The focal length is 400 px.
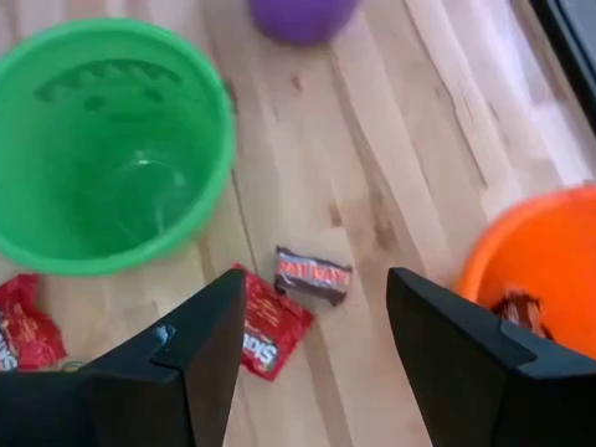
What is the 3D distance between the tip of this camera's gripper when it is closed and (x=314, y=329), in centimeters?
24.6

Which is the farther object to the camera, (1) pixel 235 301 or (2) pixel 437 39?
(2) pixel 437 39

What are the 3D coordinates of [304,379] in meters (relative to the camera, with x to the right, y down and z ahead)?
(0.005, 0.128, 0.335)

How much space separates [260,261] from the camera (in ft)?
1.172

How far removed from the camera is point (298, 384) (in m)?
0.333

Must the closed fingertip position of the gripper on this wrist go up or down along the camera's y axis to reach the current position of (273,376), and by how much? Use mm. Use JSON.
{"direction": "down", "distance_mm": 107}

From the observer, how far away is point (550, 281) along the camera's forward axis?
1.053 feet

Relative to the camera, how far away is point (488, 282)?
33.5cm

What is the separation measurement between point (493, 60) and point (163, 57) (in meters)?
0.337

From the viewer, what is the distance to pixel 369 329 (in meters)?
0.348

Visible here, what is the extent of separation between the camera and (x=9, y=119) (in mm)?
267

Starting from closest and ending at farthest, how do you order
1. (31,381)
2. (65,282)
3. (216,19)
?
(31,381), (65,282), (216,19)

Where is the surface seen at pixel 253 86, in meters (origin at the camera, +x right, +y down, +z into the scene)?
(-0.044, -0.136, 0.401)

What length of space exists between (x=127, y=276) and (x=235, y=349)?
288mm

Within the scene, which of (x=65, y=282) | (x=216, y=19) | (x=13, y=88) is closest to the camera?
(x=13, y=88)

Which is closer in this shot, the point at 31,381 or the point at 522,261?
the point at 31,381

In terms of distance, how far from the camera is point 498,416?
63 millimetres

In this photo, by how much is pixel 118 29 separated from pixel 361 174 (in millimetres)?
231

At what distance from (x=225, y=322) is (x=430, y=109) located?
379 millimetres

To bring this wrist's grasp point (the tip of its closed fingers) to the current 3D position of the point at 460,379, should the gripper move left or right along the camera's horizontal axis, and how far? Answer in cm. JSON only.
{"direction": "right", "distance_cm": 2.1}

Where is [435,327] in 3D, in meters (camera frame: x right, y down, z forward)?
(0.027, 0.021, 0.081)

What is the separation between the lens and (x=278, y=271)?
0.337 meters

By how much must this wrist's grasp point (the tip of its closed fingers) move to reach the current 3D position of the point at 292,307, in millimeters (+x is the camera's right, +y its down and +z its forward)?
(-13, 53, 235)

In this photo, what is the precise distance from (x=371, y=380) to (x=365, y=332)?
3.9 cm

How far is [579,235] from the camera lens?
0.273 metres

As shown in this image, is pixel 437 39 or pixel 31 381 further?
pixel 437 39

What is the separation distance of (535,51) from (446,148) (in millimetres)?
156
